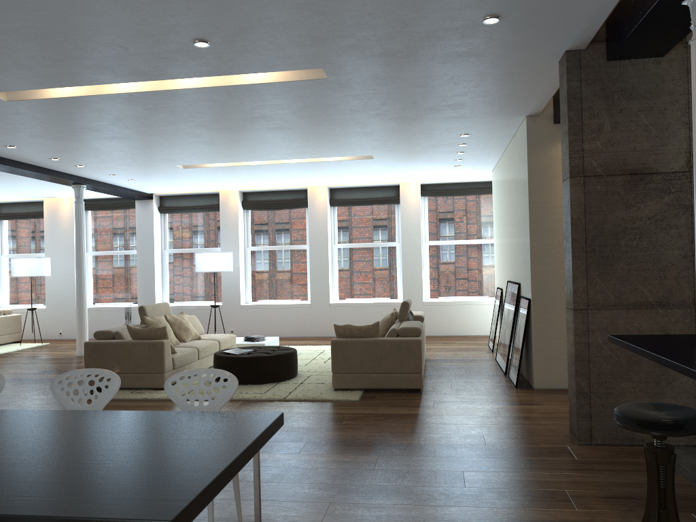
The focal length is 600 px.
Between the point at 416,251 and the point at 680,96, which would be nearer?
the point at 680,96

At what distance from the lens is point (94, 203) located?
13031 millimetres

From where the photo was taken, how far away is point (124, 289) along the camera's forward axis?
13.0 metres

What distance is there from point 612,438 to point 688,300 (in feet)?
3.83

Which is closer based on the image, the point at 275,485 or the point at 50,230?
the point at 275,485

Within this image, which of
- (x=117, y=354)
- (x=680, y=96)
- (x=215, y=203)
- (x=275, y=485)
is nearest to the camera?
(x=275, y=485)

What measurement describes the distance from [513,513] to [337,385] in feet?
11.4

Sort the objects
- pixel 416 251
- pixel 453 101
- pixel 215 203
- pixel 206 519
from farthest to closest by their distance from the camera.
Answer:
pixel 215 203, pixel 416 251, pixel 453 101, pixel 206 519

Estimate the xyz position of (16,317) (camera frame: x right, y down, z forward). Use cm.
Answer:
(-675, 116, 1227)

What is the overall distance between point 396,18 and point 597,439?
3371 millimetres

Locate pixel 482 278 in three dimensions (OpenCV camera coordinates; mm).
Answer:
(2650, 342, 11899)

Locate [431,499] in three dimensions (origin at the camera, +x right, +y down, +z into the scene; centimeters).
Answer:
(50, 142, 357)

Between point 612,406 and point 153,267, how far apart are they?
10.1 metres

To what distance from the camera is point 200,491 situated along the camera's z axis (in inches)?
71.3

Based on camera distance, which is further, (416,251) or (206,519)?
(416,251)

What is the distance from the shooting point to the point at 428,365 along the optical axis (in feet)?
27.4

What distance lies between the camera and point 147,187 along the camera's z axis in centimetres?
1152

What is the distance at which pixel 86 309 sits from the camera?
10.2 metres

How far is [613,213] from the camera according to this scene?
454 cm

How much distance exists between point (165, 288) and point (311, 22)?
9855 mm

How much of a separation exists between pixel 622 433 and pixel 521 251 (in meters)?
3.07

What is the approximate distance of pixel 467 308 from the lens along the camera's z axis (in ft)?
38.1

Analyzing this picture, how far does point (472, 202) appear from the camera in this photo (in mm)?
11968
